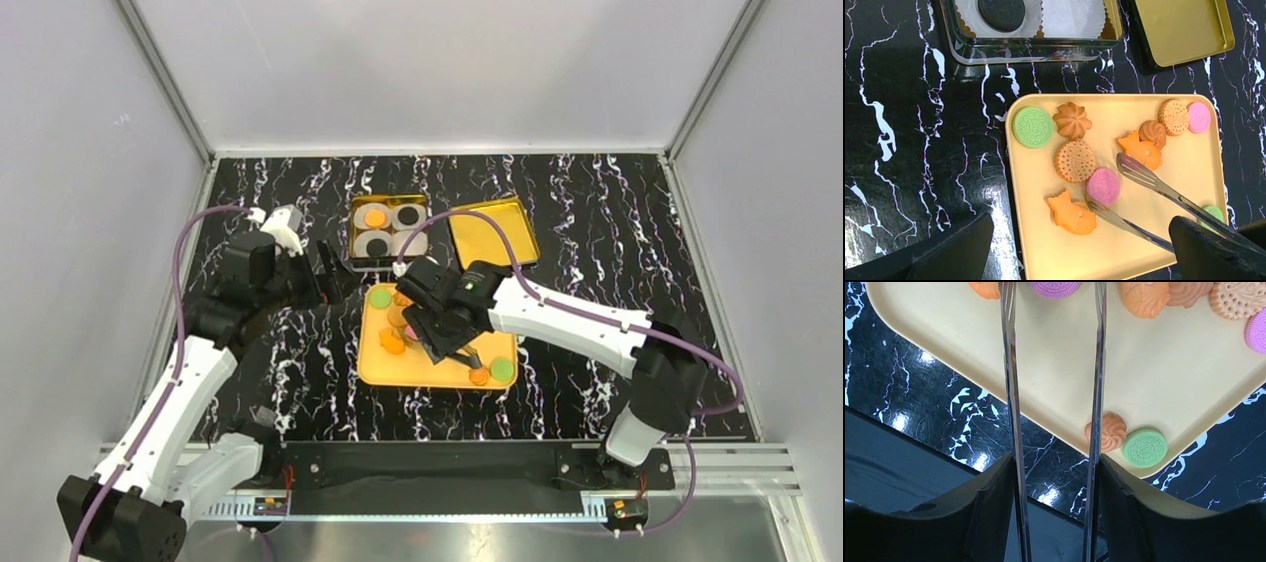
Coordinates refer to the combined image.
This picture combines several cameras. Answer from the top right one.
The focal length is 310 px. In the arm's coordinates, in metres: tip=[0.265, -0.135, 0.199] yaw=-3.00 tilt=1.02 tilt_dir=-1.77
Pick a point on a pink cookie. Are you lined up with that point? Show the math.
Pink cookie: pixel (1104, 185)
Where the gripper would land, going straight down: (995, 210)
Gap right in the image ≈ 0.121 m
Gap up in the image ≈ 0.029 m
Image right, in the arm's axes = (cos(yaw), sin(yaw)) = (cos(-3.00), sin(-3.00)) = (-0.990, -0.141)
Image up, in the arm's axes = (-sin(yaw), cos(yaw)) = (0.141, -0.990)
Move = gap right × image right + gap up × image up = 0.121 × (-0.990, -0.141) + 0.029 × (0.141, -0.990) = (-0.116, -0.046) m
New position = tip + move = (0.265, -0.135) + (-0.116, -0.046) = (0.149, -0.181) m
Length of the move = √((-0.116)² + (-0.046)²) = 0.125 m
Lined up (within 0.02 m)? 0.125 ≥ 0.02, so no
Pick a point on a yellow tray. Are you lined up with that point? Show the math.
Yellow tray: pixel (1068, 267)
Where the gripper would land, going straight down: (995, 210)
Gap right in the image ≈ 0.082 m
Gap up in the image ≈ -0.063 m
Image right, in the arm's axes = (cos(yaw), sin(yaw)) = (cos(-3.00), sin(-3.00)) = (-0.990, -0.141)
Image up, in the arm's axes = (-sin(yaw), cos(yaw)) = (0.141, -0.990)
Move = gap right × image right + gap up × image up = 0.082 × (-0.990, -0.141) + (-0.063) × (0.141, -0.990) = (-0.090, 0.051) m
New position = tip + move = (0.265, -0.135) + (-0.090, 0.051) = (0.175, -0.084) m
Length of the move = √((-0.090)² + 0.051²) = 0.103 m
Lined up (within 0.02 m)? 0.103 ≥ 0.02, so no
